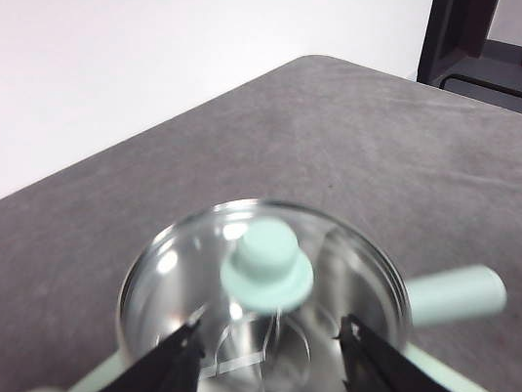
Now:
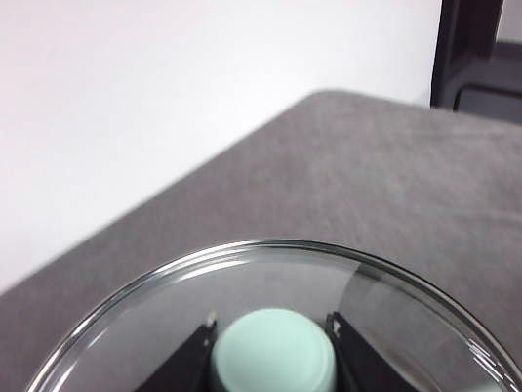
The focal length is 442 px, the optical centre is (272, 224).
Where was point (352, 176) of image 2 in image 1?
[331, 132]
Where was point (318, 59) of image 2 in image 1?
[310, 24]
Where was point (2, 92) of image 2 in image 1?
[10, 6]
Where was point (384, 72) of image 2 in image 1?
[373, 48]
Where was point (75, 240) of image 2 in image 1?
[65, 164]
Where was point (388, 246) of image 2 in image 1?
[357, 193]
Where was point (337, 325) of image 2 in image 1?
on the gripper
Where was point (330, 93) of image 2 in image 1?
[319, 58]
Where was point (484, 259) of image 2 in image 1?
[440, 210]
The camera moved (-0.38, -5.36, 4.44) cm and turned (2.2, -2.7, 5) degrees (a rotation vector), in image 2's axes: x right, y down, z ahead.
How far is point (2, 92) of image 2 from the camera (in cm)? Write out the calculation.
In image 1: (10, 6)
Lens distortion: small
With the camera's turn undone = (10, 6) rotated by (-2.2, 2.7, -5) degrees = (25, 54)
Parallax in y = 54 - 92 = -38 px
Pixels from centre = 54 - 224 = -170 px
Depth = (focal length × move down - pixels from centre × move ahead) / parallax = (442 × (-5.36) - (-170) × 4.44) / (-38) = (-2369.12 - (-754.8)) / (-38) = -1614.32 / (-38) = 42.5 cm
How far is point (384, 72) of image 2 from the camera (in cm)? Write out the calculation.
In image 1: (373, 48)
Lens distortion: small
With the camera's turn undone = (373, 48) rotated by (-2.2, 2.7, -5) degrees = (378, 57)
Parallax in y = 57 - 72 = -15 px
Pixels from centre = 57 - 224 = -167 px
Depth = (focal length × move down - pixels from centre × move ahead) / parallax = (442 × (-5.36) - (-167) × 4.44) / (-15) = (-2369.12 - (-741.48)) / (-15) = -1627.64 / (-15) = 108.5 cm
